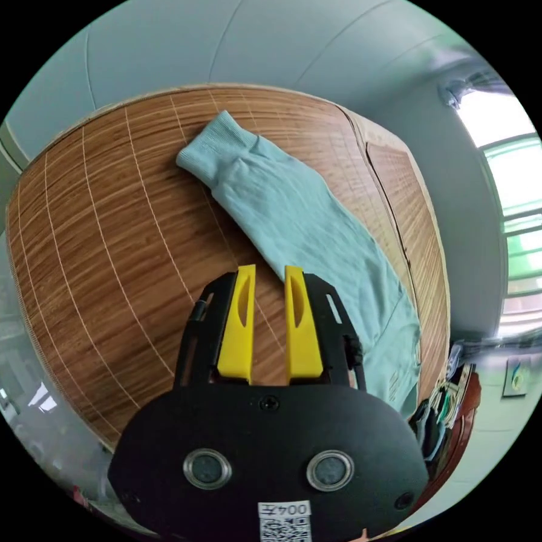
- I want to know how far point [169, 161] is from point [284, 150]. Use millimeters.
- roughly 170 mm
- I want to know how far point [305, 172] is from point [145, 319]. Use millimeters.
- roughly 286 mm
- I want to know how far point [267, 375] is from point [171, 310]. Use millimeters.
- roughly 145 mm
